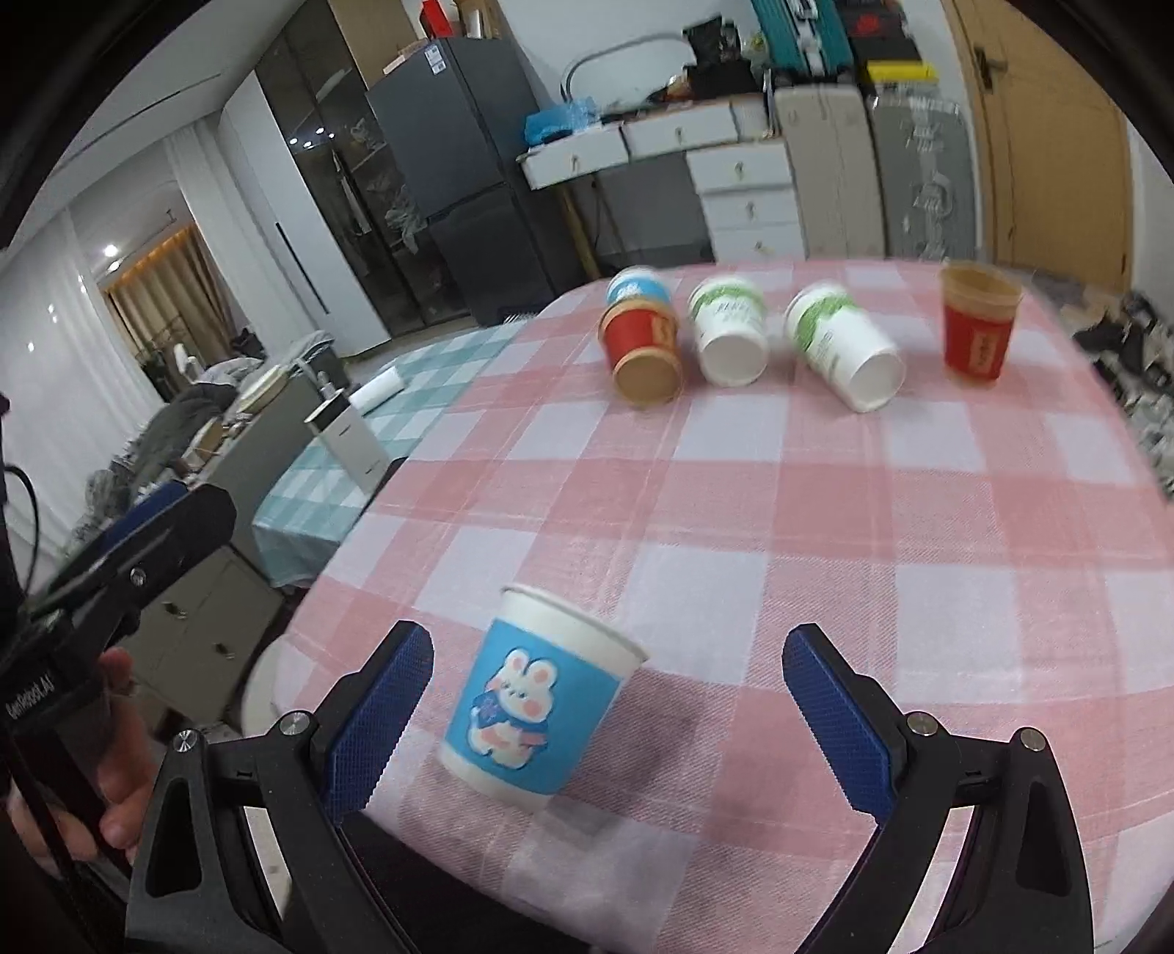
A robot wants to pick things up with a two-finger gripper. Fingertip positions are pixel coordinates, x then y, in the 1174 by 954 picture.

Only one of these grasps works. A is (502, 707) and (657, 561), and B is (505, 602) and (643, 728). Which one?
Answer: B

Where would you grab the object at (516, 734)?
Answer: [[473, 642], [615, 768]]

